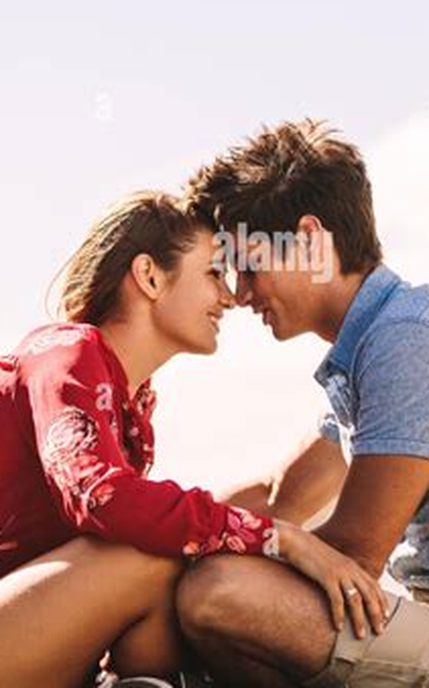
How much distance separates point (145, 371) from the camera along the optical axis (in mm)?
4288

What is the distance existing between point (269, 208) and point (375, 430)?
2.40 feet

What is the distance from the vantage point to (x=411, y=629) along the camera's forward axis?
146 inches

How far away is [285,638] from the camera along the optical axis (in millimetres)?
3683

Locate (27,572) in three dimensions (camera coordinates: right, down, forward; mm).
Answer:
(-385, 471, 3661)

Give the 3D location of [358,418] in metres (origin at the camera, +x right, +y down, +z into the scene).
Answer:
(0.32, 0.16, 3.86)

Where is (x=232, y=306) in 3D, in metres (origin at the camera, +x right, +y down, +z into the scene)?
(0.05, -0.09, 4.33)

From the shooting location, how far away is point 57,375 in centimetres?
376

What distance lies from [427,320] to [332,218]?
47 cm

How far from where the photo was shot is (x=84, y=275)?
421 cm

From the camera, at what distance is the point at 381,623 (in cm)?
368

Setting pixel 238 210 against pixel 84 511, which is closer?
pixel 84 511

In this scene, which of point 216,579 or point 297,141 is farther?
point 297,141

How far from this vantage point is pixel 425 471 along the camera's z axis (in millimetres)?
3750

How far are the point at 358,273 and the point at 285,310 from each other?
0.20m

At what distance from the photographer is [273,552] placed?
370cm

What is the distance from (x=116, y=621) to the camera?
146 inches

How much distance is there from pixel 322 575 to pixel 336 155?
115cm

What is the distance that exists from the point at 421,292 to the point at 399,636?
780 mm

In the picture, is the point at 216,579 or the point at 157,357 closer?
the point at 216,579

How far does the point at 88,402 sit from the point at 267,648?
638mm
